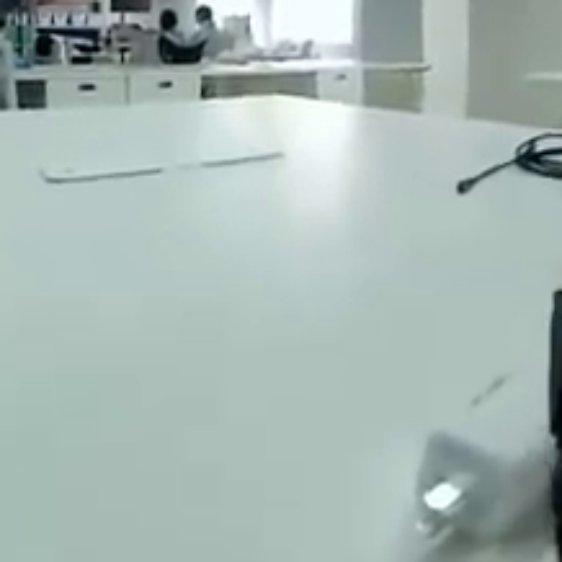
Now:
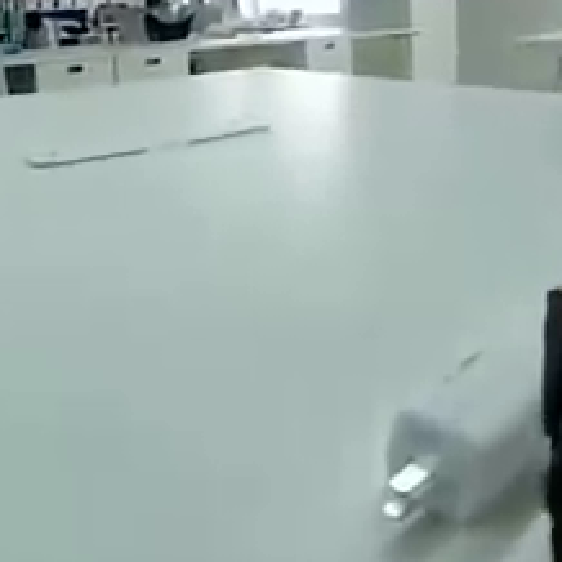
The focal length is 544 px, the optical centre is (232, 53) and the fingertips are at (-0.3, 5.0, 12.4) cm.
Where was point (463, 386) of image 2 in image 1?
[492, 407]
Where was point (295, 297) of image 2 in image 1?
[314, 321]
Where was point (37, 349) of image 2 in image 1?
[50, 363]
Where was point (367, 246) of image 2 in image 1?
[385, 273]
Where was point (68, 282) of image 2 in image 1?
[82, 297]
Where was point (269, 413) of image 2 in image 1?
[291, 434]
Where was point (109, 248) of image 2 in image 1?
[124, 266]
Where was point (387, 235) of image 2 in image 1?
[405, 264]
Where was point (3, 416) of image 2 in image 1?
[6, 422]
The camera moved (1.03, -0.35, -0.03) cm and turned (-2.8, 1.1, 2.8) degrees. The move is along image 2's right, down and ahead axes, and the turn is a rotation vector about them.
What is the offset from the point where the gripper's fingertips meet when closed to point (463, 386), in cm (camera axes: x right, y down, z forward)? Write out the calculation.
Match in image 1: (492, 407)
Lens distortion: too large to triangulate
Estimated depth ≈ 12.4 cm
Right of the camera ≈ 6.6 cm
Down from the camera ≈ 9.5 cm
From the fingertips = (right, down, depth) − fingertips = (6.6, 9.5, 12.4) − (-0.3, 5.0, 12.4) = (6.9, 4.5, 0.0) cm
Between the fingers? no
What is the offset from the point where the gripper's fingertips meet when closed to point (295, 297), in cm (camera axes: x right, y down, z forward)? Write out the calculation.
Match in image 1: (314, 321)
Lens distortion: too large to triangulate
Estimated depth ≈ 25.5 cm
Right of the camera ≈ 3.2 cm
Down from the camera ≈ 12.4 cm
From the fingertips = (right, down, depth) − fingertips = (3.2, 12.4, 25.5) − (-0.3, 5.0, 12.4) = (3.5, 7.4, 13.1) cm
Between the fingers? no
